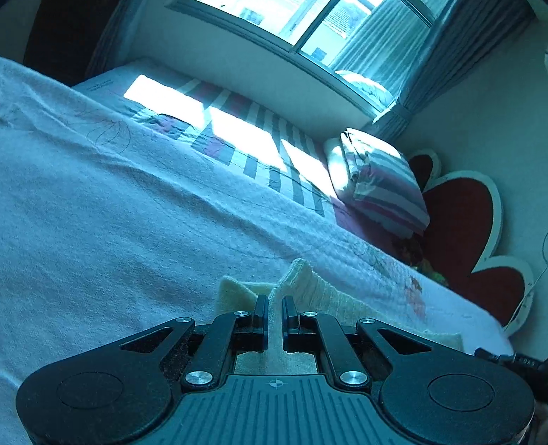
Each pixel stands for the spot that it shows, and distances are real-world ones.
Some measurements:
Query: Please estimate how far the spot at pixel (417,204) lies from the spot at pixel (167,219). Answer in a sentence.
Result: The distance separating the spot at pixel (417,204) and the spot at pixel (167,219) is roughly 1.3 meters.
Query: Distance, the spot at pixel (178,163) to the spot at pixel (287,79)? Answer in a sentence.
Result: The distance from the spot at pixel (178,163) to the spot at pixel (287,79) is 1.6 meters.
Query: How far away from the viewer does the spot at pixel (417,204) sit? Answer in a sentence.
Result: The camera sees the spot at pixel (417,204) at a depth of 1.2 meters.
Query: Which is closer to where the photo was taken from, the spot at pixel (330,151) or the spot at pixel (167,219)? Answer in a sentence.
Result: In this photo, of the spot at pixel (330,151) and the spot at pixel (167,219), the one closer to the camera is the spot at pixel (167,219).
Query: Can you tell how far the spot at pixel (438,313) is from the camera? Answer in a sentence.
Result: Judging by eye, the spot at pixel (438,313) is 0.3 meters from the camera.
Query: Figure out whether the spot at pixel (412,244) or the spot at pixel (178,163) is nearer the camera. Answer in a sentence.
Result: When the spot at pixel (178,163) and the spot at pixel (412,244) are compared by distance to the camera, the closer is the spot at pixel (178,163).
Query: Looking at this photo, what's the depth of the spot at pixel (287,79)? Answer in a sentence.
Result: The spot at pixel (287,79) appears at a camera distance of 1.5 meters.
